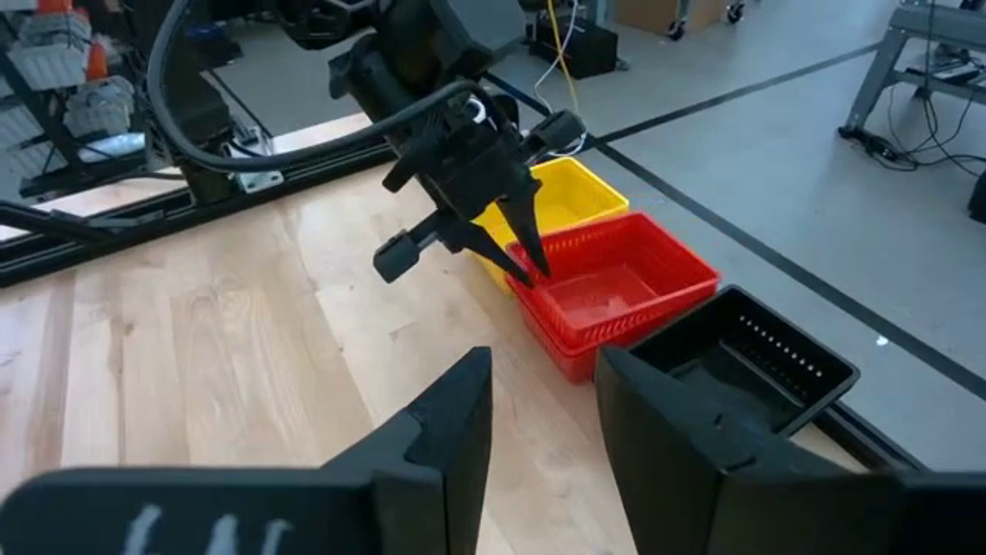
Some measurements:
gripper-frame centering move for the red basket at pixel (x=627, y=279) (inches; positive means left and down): [-5, 5]
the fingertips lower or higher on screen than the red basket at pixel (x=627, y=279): lower
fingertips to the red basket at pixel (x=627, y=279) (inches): 16
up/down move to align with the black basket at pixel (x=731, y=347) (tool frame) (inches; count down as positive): 6
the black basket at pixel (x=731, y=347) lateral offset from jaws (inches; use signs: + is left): -8
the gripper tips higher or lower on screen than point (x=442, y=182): lower
